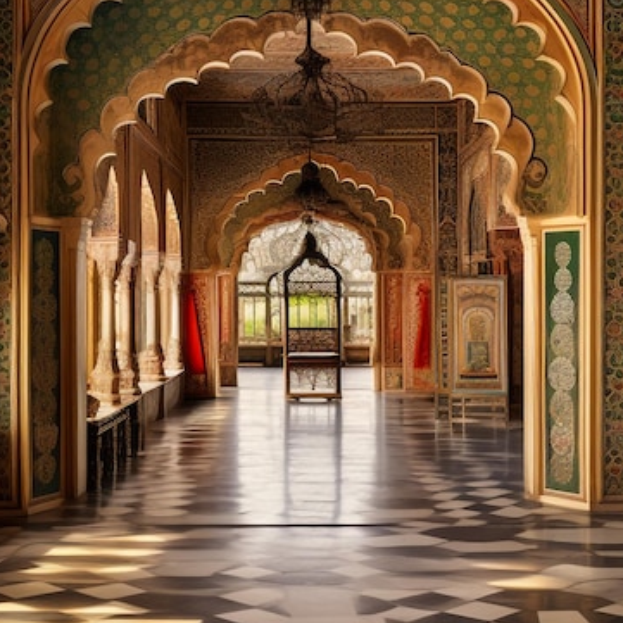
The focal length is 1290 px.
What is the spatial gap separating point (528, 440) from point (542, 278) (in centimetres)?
114

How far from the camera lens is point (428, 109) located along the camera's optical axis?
18586 millimetres

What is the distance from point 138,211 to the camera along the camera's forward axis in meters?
14.5

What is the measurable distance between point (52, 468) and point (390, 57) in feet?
12.6

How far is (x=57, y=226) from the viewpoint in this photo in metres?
8.84

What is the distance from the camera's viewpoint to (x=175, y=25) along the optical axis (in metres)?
8.92

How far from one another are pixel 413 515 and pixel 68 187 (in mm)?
3230

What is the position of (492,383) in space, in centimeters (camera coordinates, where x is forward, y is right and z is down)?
(1449, 202, 80)

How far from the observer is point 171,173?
17442 millimetres

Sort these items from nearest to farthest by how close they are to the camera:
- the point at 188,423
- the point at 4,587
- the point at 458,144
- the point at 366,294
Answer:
the point at 4,587, the point at 188,423, the point at 458,144, the point at 366,294

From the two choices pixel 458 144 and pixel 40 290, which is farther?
pixel 458 144

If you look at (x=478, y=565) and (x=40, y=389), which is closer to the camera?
(x=478, y=565)

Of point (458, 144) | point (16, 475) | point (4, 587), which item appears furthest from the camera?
point (458, 144)

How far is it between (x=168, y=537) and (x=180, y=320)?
11122 millimetres

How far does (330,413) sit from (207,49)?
7.74m

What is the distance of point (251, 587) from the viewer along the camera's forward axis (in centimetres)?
657

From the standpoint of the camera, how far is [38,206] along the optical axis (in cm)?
869

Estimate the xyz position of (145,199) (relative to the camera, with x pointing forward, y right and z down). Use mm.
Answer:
(15581, -2002, -1355)

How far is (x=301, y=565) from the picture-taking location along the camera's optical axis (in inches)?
280

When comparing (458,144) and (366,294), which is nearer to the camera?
(458,144)

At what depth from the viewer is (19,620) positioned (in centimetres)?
595

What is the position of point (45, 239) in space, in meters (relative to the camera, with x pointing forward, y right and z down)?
(8.72, -1.79, -0.49)

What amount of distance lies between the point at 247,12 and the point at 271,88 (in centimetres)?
821
